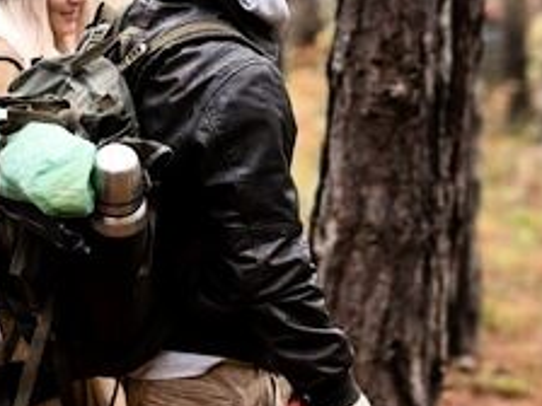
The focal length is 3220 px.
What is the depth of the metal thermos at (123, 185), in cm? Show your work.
Edge pixels: (120, 142), (120, 239)
Real size parallel to the image plane ≈ 19.3 cm
Size in pixels = 239 - 142 = 97 px
Depth = focal length * real size / size in pixels = 3220 * 19.3 / 97 = 640.7 cm
